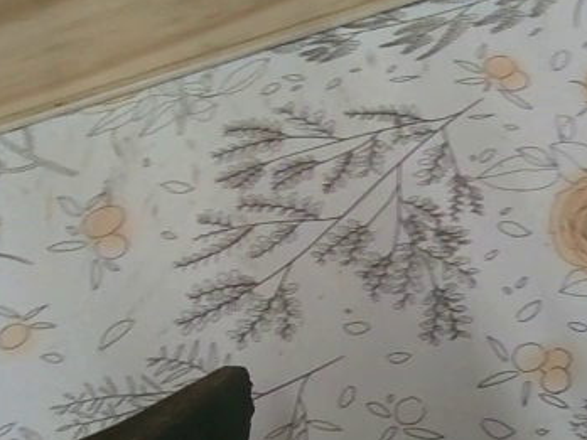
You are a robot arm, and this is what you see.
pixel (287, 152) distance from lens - 25 centimeters
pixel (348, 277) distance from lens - 22 centimeters
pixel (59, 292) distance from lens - 23 centimeters
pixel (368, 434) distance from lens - 19 centimeters
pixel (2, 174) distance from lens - 26 centimeters
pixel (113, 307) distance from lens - 23 centimeters
